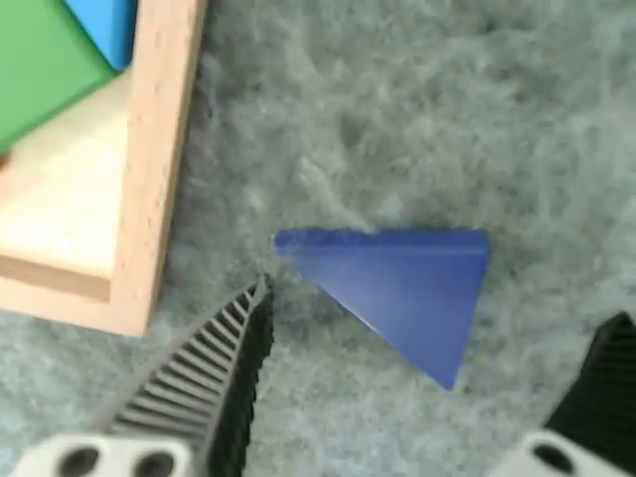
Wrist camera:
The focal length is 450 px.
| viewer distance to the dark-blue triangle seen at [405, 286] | 4.2 inches |
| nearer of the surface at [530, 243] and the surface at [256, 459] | the surface at [530, 243] |
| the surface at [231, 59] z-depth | 3.4 inches |
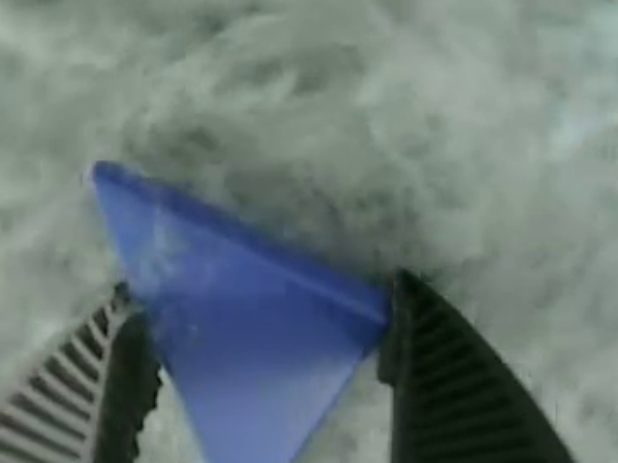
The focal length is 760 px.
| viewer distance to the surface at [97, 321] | 4.4 inches |
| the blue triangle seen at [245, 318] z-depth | 4.5 inches |
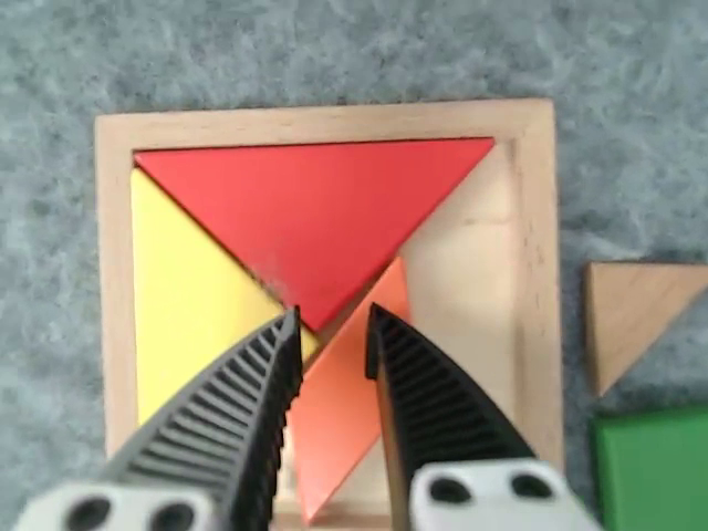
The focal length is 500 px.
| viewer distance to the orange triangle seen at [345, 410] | 5.2 inches |
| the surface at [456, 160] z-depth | 5.2 inches |
